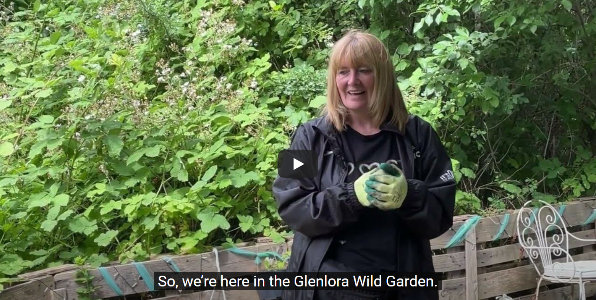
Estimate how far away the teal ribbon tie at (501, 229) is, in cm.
393.9
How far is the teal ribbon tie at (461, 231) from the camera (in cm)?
369.7
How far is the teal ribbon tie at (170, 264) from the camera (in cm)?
272.9
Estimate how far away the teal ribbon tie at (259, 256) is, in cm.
293.9
